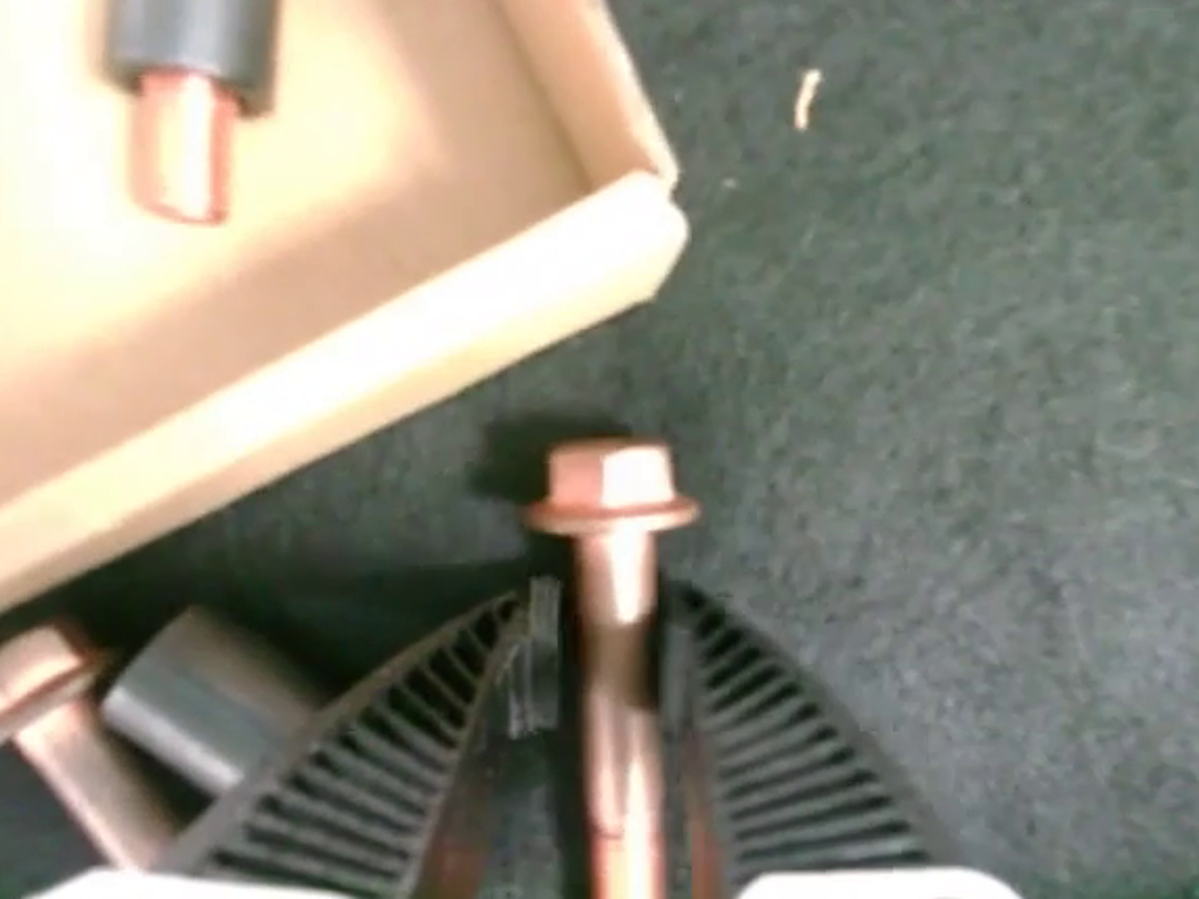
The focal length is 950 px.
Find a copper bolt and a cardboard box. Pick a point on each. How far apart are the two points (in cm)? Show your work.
Copper bolt: at (185, 110), depth ≈ 10.6 cm
Cardboard box: at (453, 181), depth ≈ 11.6 cm
Difference across the image ≈ 2.8 cm
Depth difference = 11.6 − 10.6 = 1.0 cm
Total distance = √(difference across the image² + depth difference²) = √(2.8² + 1.0²) = 3.0 cm
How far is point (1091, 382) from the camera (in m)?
0.120
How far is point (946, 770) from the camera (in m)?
0.126
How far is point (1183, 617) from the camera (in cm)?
12.4
